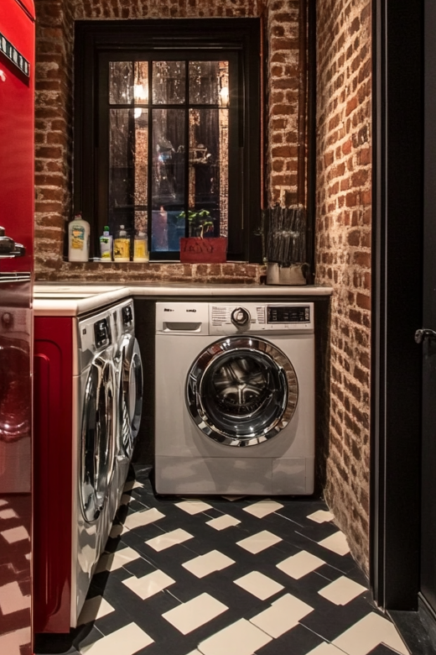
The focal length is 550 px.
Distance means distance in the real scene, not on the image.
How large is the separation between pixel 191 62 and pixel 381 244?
2.17m

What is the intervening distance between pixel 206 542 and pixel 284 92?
2.37m

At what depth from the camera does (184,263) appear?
3350mm

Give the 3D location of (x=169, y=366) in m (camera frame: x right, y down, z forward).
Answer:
(-0.25, 0.18, 2.78)

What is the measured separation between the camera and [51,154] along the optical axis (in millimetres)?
3090

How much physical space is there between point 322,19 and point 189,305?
5.44 ft

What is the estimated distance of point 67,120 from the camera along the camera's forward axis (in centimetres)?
319

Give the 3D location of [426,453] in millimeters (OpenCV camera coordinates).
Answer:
(682, 403, 1991)

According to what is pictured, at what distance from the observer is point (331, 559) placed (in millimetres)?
2374

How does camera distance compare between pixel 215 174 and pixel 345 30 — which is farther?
pixel 215 174

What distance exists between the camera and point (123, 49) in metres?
3.33

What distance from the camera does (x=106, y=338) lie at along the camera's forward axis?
2.00m

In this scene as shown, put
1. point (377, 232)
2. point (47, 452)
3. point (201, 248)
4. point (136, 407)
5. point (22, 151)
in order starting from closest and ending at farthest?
1. point (22, 151)
2. point (47, 452)
3. point (377, 232)
4. point (136, 407)
5. point (201, 248)

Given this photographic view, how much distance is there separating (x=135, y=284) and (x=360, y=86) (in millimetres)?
1610

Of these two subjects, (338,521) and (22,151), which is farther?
(338,521)

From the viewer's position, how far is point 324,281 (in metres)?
2.89

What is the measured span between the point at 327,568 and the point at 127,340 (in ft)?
3.93

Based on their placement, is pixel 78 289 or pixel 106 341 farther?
pixel 78 289

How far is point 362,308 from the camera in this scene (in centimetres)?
222

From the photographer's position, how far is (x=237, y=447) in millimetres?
2829

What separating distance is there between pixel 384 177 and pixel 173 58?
2106 mm

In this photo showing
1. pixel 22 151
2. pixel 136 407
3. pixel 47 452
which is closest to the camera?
pixel 22 151

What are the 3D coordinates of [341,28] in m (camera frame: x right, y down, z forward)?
(0.56, -1.36, 2.40)
